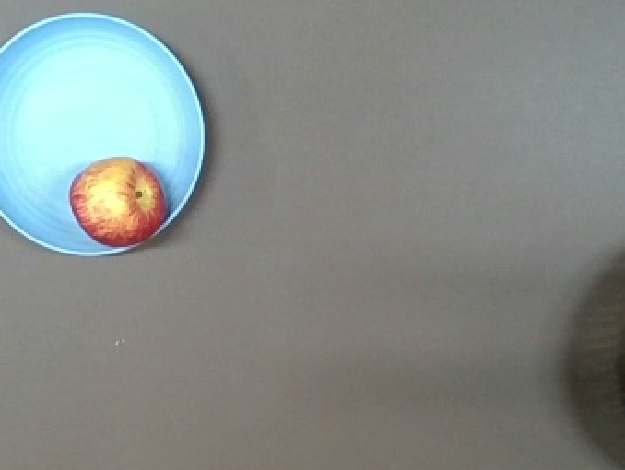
What's the z-distance of the apple @ (117, 201) from the camera? Reply in plain English.

562 millimetres or so.

Range to the surface at (611, 233)? Reply in plain English.

It's roughly 662 millimetres from the lens.

how far away is the plate @ (54, 107) from the surface at (135, 177)
Reply in plain English.

Best guess: 108 millimetres.

Compute the depth of the plate @ (54, 107) in camera coordinates. Reply in plain English.

The camera is 604 millimetres from the plate @ (54, 107).

